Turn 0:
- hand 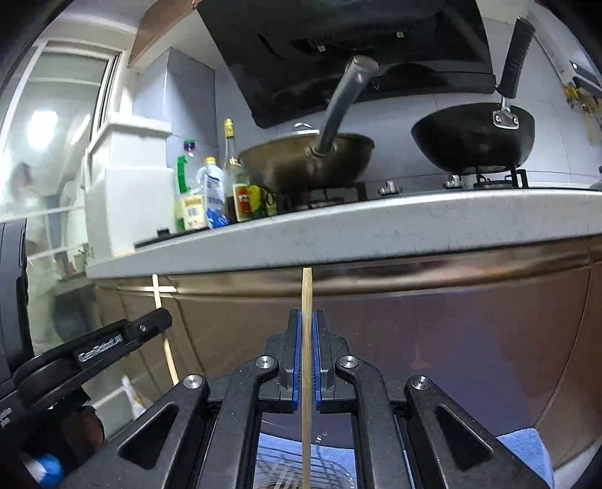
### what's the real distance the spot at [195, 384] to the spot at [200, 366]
~33.2 cm

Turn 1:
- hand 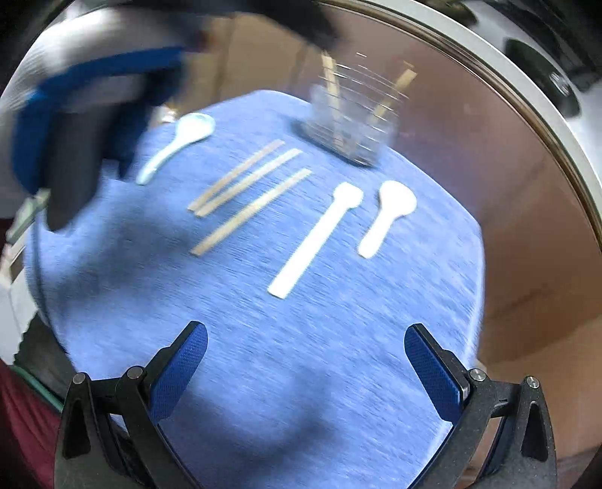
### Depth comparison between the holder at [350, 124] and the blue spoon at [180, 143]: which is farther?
the holder

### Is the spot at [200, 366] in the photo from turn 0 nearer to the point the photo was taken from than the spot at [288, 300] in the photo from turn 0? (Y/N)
N

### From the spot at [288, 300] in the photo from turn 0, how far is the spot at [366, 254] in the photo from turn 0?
~9.5 cm

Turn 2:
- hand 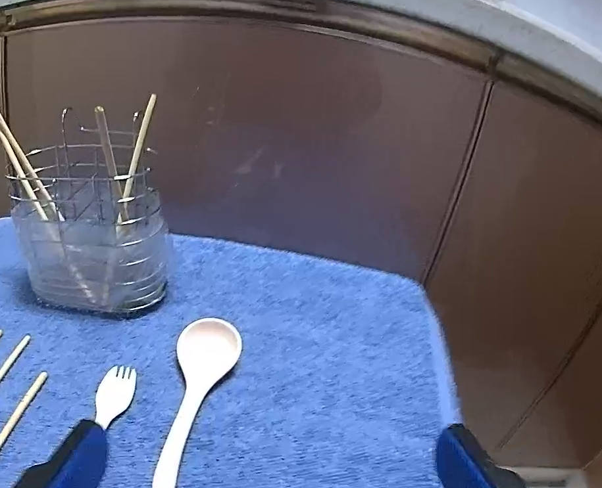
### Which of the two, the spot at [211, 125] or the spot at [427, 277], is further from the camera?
the spot at [427, 277]

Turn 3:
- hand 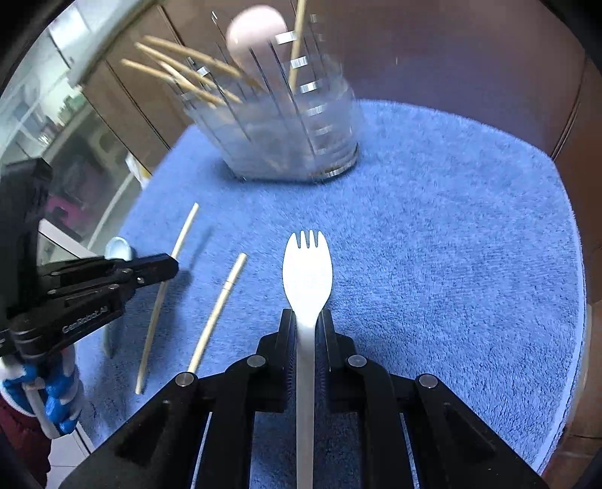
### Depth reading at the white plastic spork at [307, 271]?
~14.0 cm

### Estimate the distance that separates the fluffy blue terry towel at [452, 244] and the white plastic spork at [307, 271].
~11.4 cm

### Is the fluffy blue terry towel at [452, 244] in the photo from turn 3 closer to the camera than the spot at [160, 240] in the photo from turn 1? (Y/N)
Y

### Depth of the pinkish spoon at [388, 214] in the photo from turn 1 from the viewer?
~31.1 cm

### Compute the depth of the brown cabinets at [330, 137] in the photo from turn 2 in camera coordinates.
~41.6 cm

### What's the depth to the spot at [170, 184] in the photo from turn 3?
~27.6 cm

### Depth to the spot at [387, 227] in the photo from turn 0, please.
~17.9 cm

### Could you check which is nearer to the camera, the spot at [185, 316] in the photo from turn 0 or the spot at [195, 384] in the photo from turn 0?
the spot at [195, 384] in the photo from turn 0

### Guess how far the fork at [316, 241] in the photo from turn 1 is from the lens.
~25.5 cm

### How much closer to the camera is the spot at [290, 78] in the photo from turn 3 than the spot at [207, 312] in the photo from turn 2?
24.3 cm

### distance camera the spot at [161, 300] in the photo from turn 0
~33.0 cm

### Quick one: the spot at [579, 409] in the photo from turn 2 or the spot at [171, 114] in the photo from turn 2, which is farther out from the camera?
the spot at [579, 409] in the photo from turn 2

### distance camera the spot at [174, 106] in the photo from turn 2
~40.8 cm

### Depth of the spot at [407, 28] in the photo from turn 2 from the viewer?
~35.2 cm

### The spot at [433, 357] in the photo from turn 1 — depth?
~7.7 cm

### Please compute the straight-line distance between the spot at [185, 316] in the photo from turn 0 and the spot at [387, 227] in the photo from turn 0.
~30.4 cm

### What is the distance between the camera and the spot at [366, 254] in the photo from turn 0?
~19.1 cm

